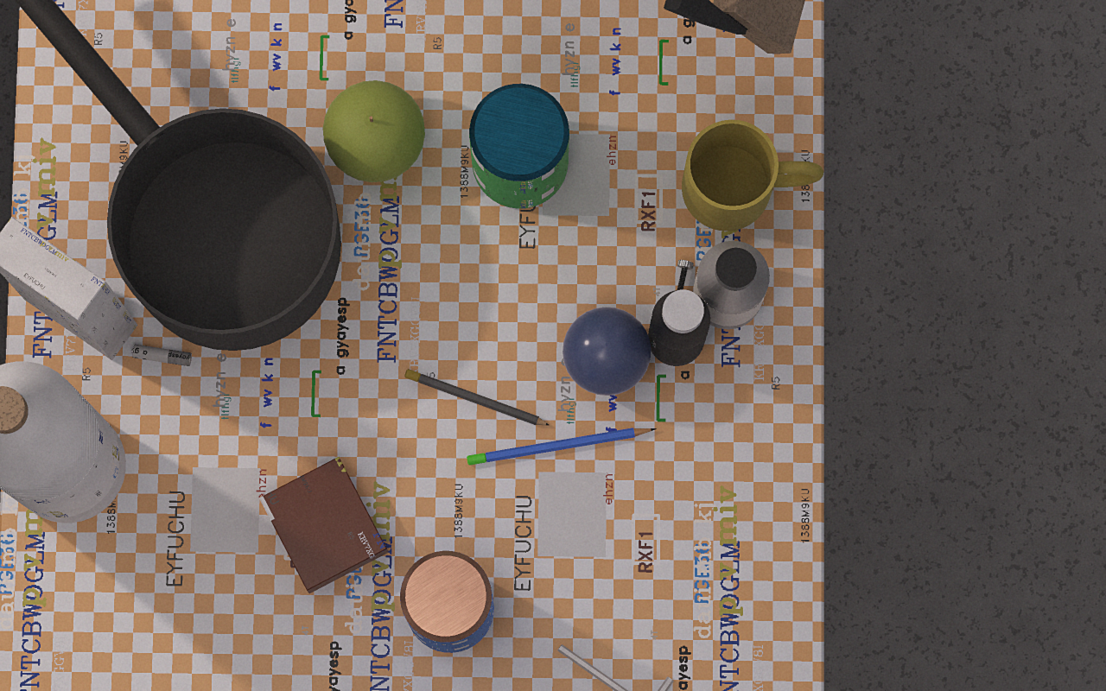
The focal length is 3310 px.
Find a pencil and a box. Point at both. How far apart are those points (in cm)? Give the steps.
Pencil: pixel (556, 445), depth ~ 251.1 cm
Box: pixel (323, 525), depth ~ 247.9 cm
Difference in the image plane ~ 18.4 cm
Depth difference = 251.1 - 247.9 = 3.2 cm
Distance = sqrt(difference in the image plane**2 + depth difference**2) = sqrt(18.4**2 + 3.2**2) = 18.7 cm
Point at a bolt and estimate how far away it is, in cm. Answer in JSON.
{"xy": [683, 272], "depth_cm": 253.1}
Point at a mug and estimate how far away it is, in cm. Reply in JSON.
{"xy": [737, 174], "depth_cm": 254.7}
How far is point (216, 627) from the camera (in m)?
2.495
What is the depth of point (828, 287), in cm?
330.6
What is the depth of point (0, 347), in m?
3.293
